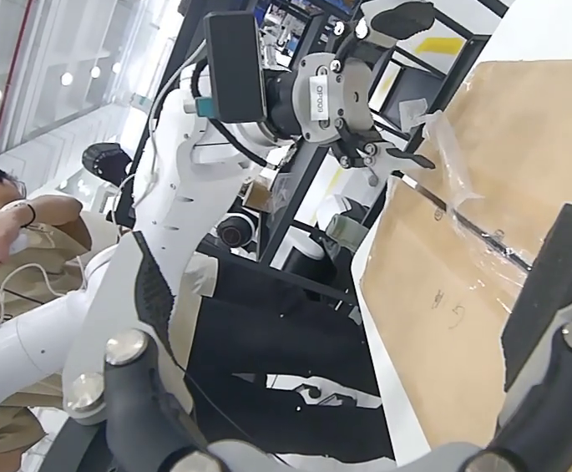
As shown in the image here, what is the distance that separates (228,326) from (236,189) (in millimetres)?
592

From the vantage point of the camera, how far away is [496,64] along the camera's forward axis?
294 mm

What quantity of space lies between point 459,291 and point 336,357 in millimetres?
851

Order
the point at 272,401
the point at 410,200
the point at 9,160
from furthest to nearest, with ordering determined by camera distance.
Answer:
the point at 9,160
the point at 272,401
the point at 410,200

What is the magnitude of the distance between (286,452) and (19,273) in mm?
715

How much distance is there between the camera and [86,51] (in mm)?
5432

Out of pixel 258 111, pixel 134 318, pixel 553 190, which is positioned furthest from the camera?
pixel 258 111

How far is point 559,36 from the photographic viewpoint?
0.460 meters

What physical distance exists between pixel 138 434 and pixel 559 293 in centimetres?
8.3

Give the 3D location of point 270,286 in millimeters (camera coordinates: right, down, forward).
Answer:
(-45, 138, 1058)

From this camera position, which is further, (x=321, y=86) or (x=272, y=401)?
(x=272, y=401)

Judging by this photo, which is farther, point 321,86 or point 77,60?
point 77,60

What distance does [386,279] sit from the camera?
1.128 feet

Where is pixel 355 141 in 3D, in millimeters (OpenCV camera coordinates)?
(51, -69, 314)

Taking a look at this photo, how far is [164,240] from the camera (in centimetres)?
46.2

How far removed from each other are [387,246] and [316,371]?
771 mm

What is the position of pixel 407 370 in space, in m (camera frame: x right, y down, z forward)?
(0.082, 0.097, 0.281)

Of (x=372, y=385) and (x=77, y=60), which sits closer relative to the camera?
(x=372, y=385)

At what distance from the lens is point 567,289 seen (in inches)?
3.02

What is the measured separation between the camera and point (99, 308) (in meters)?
0.102

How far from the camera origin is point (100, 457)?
0.089 m

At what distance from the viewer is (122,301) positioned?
0.101 metres

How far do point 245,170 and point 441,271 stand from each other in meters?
0.234
